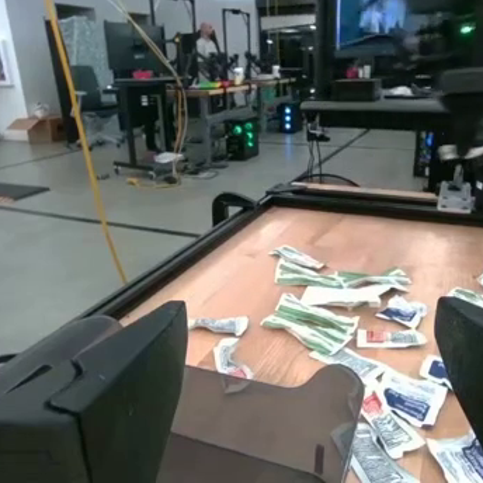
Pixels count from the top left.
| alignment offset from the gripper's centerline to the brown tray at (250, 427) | 2.2 centimeters to the left and 17.7 centimeters down |
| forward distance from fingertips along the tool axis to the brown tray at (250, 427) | 15.3 centimeters |
